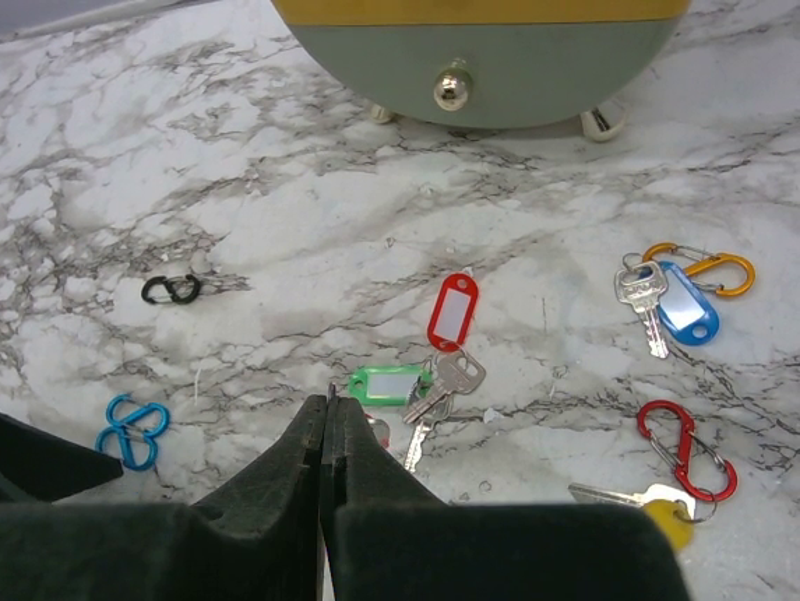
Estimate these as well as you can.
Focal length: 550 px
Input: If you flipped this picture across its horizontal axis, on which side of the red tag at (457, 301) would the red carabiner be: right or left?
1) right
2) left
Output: 1
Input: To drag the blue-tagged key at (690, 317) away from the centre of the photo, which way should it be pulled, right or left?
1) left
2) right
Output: 2
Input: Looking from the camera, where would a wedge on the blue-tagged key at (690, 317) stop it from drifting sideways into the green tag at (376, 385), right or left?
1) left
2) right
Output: 1
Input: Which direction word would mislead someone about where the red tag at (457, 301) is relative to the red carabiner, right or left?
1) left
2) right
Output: 2
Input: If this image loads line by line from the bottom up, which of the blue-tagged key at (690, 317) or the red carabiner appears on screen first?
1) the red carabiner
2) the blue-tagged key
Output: 1
